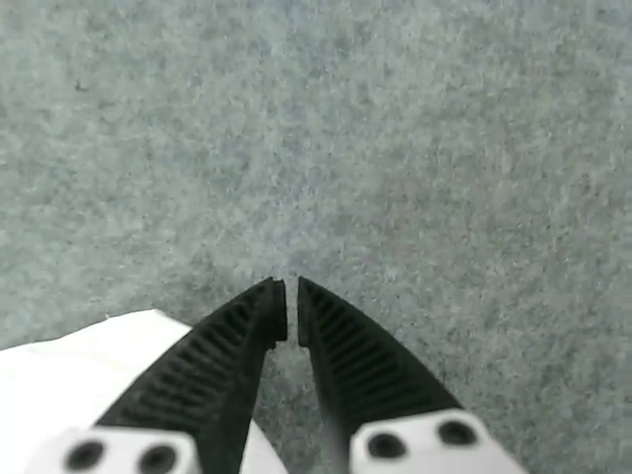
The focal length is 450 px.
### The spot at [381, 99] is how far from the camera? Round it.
~6 in

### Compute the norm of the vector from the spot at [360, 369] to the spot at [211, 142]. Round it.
~3 in

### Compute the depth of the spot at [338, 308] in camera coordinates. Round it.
~5 in

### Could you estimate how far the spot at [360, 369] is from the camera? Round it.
~4 in

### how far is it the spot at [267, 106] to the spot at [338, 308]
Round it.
~3 in

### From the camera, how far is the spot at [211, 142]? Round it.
~6 in

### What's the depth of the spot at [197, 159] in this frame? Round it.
~6 in

